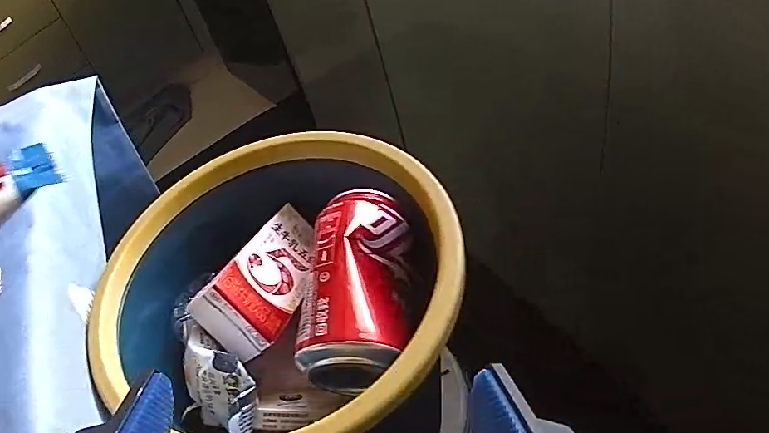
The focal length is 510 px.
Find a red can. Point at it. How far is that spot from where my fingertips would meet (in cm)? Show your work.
Where the fingertips would meet: pixel (319, 391), depth ≈ 12.9 cm
Red can: pixel (354, 333), depth ≈ 24.7 cm
Ahead = object depth − fingertip depth = 24.7 − 12.9 = 11.8 cm
Right of the fingertips ≈ 1.8 cm
Down from the fingertips ≈ 0.4 cm
Total distance = √(ahead² + right² + down²) = √(11.8² + 1.8² + 0.4²) = 11.9 cm
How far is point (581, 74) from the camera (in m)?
0.422
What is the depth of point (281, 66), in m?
1.211
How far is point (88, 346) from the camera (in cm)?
28.5
